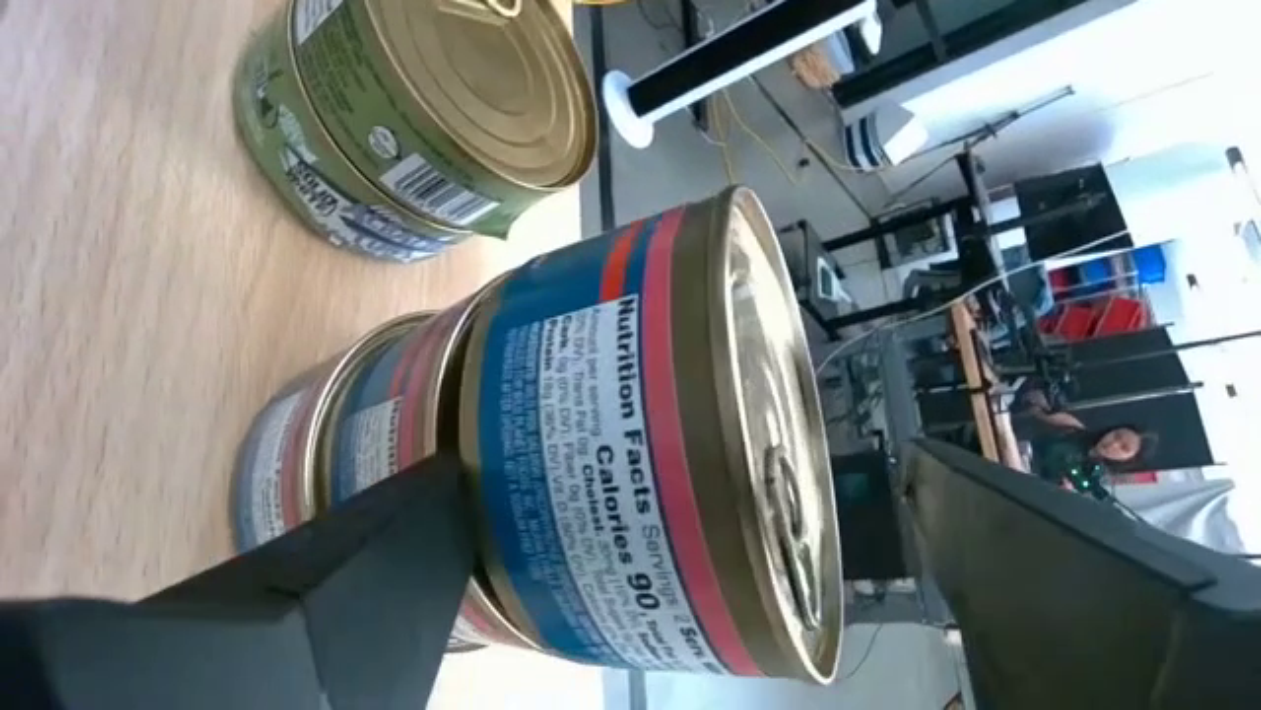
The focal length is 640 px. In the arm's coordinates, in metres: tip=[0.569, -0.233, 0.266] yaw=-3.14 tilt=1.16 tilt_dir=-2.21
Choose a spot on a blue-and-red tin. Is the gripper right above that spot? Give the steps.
Blue-and-red tin: pixel (651, 436)
Spot straight below the gripper: (705, 463)
Gap right in the picture ≈ -0.023 m
Gap up in the picture ≈ -0.003 m
Picture right, in the arm's axes = (cos(yaw), sin(yaw)) = (cos(-3.14), sin(-3.14)) = (-1.000, -0.002)
Picture up, in the arm's axes = (-sin(yaw), cos(yaw)) = (0.002, -1.000)
Move = gap right · picture right + gap up · picture up = -0.023 · (-1.000, -0.002) + (-0.003) · (0.002, -1.000) = (0.023, 0.003) m
Target = tip + move = (0.569, -0.233) + (0.023, 0.003) = (0.592, -0.230) m
Distance to move = √(0.023² + 0.003²) = 0.023 m
Lined up (within 0.02 m)? 0.023 ≥ 0.02, so no
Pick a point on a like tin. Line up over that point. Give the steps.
Like tin: pixel (335, 464)
Spot straight below the gripper: (705, 463)
Gap right in the picture ≈ -0.025 m
Gap up in the picture ≈ 0.006 m
Picture right, in the arm's axes = (cos(yaw), sin(yaw)) = (cos(-3.14), sin(-3.14)) = (-1.000, -0.002)
Picture up, in the arm's axes = (-sin(yaw), cos(yaw)) = (0.002, -1.000)
Move = gap right · picture right + gap up · picture up = -0.025 · (-1.000, -0.002) + 0.006 · (0.002, -1.000) = (0.025, -0.006) m
Target = tip + move = (0.569, -0.233) + (0.025, -0.006) = (0.594, -0.239) m
Distance to move = √(0.025² + (-0.006)²) = 0.026 m
Lined up before the move (within 0.02 m)? 0.026 ≥ 0.02, so no
